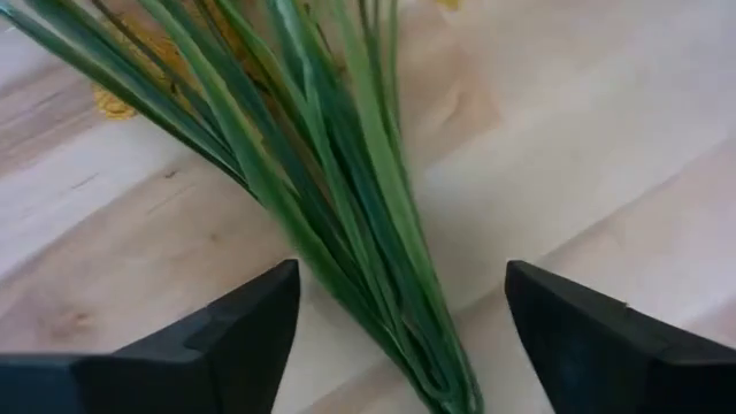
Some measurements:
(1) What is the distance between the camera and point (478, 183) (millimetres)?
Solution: 113mm, roughly.
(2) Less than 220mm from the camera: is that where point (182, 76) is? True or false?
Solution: True.
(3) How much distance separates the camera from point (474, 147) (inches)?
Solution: The camera is 4.4in from point (474, 147).
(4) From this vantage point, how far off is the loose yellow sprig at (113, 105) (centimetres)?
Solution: The loose yellow sprig at (113, 105) sits about 10.1cm away.
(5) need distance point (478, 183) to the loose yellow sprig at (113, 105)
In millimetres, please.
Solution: I'd say 106mm.
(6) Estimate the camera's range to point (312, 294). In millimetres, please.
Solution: Approximately 111mm.
